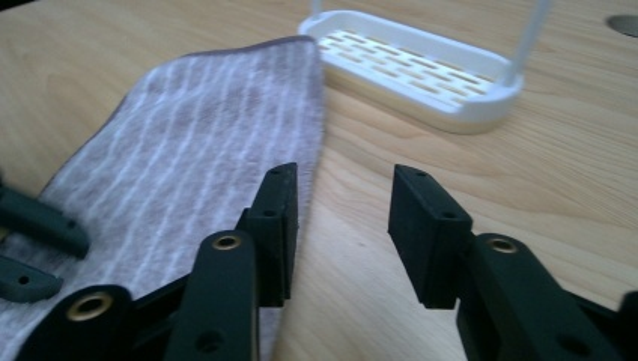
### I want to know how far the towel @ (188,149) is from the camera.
20.0 cm

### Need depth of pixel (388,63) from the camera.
24.1 cm

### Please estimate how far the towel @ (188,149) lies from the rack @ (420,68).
16.9 cm

